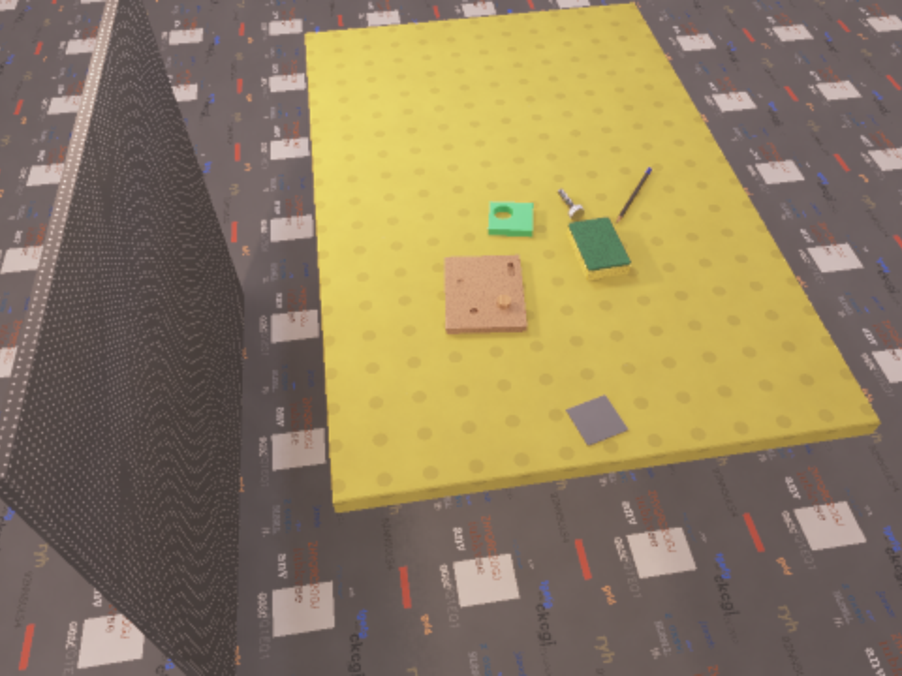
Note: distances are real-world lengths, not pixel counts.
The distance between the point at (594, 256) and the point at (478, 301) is 0.180 metres.
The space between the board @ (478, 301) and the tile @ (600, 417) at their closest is 0.132 metres.
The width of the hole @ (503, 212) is 0.031 metres.
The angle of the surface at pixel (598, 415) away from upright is 90 degrees.
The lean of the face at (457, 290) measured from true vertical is 89 degrees.
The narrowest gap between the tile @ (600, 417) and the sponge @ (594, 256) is 0.195 metres.
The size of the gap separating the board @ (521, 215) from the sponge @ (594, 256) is 0.051 metres.
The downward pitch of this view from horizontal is 52 degrees.
